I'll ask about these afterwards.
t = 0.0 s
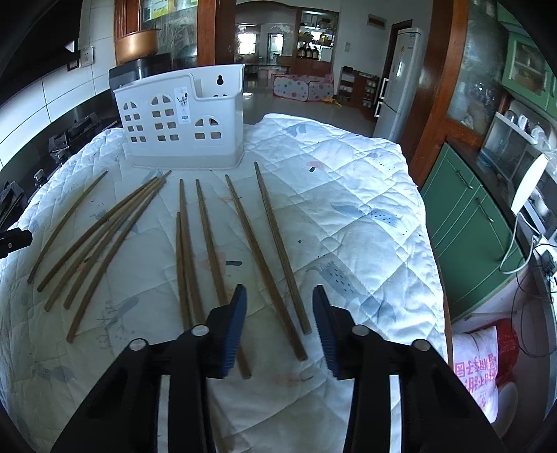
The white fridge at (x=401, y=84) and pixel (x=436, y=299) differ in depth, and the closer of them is pixel (x=436, y=299).
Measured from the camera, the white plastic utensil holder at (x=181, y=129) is 9 in away.
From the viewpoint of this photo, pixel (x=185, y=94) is 8 in away.
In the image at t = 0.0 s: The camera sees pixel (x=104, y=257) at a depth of 7 in.
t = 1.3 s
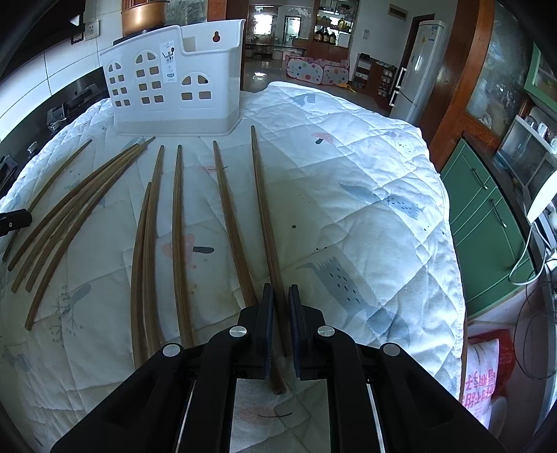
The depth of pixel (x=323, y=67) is 106 in.
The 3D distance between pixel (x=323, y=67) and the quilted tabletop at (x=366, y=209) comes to 150 in.
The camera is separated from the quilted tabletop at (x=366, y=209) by 7 in.
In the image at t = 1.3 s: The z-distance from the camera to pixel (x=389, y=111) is 104 in.
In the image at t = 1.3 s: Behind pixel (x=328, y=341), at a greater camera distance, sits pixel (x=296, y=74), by 111 in.
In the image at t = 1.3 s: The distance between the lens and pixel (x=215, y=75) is 7 in.
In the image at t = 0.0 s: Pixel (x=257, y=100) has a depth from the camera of 120 in.
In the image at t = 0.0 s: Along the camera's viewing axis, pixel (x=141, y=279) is 7 in out.
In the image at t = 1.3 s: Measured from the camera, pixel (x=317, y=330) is 3 in away.
